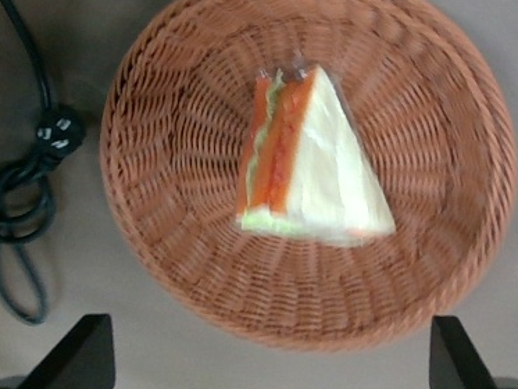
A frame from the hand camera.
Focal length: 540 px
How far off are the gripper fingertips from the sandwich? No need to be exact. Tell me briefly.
Straight-line range from the fingertips to the sandwich: 17 cm.
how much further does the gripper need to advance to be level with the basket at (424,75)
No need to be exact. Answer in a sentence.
In the pointing direction, the distance still to close between the jaws and the basket is 24 cm.
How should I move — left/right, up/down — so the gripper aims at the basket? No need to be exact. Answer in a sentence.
Before approaching the basket, the arm must first move 9 cm to the right and 7 cm up.
